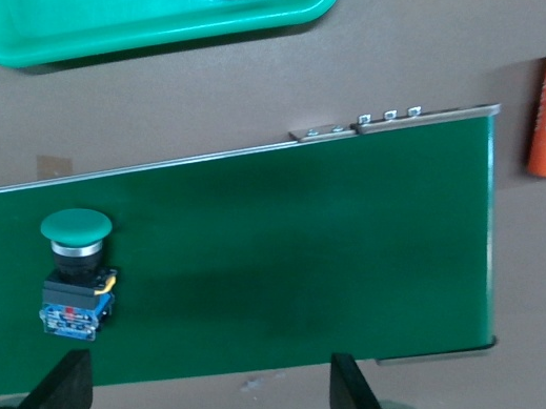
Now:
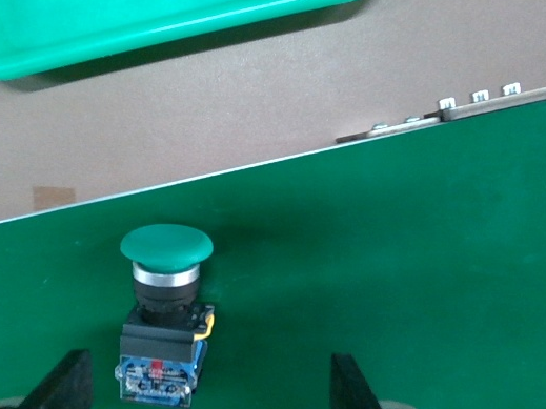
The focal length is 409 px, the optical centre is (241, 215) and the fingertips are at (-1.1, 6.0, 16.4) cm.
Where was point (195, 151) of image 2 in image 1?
[172, 135]
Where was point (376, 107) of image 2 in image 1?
[323, 108]
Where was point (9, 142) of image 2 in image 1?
[17, 117]
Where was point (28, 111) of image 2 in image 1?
[34, 92]
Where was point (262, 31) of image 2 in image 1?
[231, 39]
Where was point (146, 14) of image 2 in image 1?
[135, 16]
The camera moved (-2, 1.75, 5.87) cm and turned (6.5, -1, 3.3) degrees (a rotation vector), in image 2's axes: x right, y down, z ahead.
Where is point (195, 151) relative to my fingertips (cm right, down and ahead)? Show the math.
Same point in image 1: (172, 135)
Lens distortion: small
Corrected for the turn = (172, 135) rotated by (-6.5, 1, -3.3) degrees = (177, 186)
Disparity in y = 186 - 151 = 35 px
Pixels from centre = 186 - 215 = -29 px
Depth = (focal length * move down - pixels from centre * move ahead) / disparity = (409 * 1.75 - (-29) * 5.87) / 35 = (715.75 - (-170.23)) / 35 = 885.98 / 35 = 25.3 cm
Right of the camera = (x - centre x) * depth / focal length = (195 - 241) * 25.3 / 409 = -2.8 cm
Down from the camera = (y - centre y) * depth / focal length = (151 - 215) * 25.3 / 409 = -4.0 cm
From the fingertips = (right, down, depth) - fingertips = (-2.8, -4.0, 25.3) - (-1.1, 6.0, 16.4) = (-1.7, -10.0, 8.9) cm
Between the fingers? no
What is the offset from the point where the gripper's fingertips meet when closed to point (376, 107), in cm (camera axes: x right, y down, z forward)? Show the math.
Same point in image 1: (323, 108)
Lens distortion: small
Corrected for the turn = (323, 108) rotated by (-6.5, 1, -3.3) degrees = (324, 151)
Disparity in x = 324 - 376 = -52 px
Pixels from centre = 324 - 241 = 83 px
Depth = (focal length * move right - pixels from centre * move ahead) / disparity = (409 * (-2) - 83 * 5.87) / (-52) = (-818 - 487.21) / (-52) = -1305.21 / (-52) = 25.1 cm
Right of the camera = (x - centre x) * depth / focal length = (376 - 241) * 25.1 / 409 = 8.3 cm
Down from the camera = (y - centre y) * depth / focal length = (107 - 215) * 25.1 / 409 = -6.6 cm
From the fingertips = (right, down, depth) - fingertips = (8.3, -6.6, 25.1) - (-1.1, 6.0, 16.4) = (9.4, -12.6, 8.7) cm
Between the fingers? no
